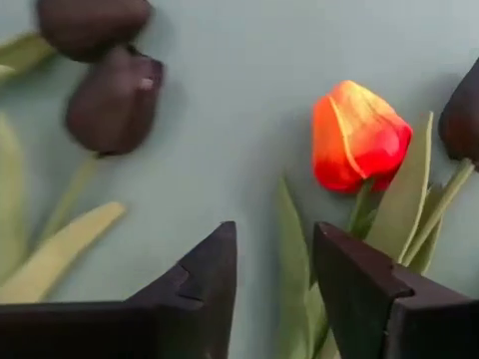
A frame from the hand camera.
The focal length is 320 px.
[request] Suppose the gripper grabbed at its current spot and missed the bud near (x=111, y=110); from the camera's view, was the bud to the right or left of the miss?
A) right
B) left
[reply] B) left
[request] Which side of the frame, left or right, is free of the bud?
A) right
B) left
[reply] A) right
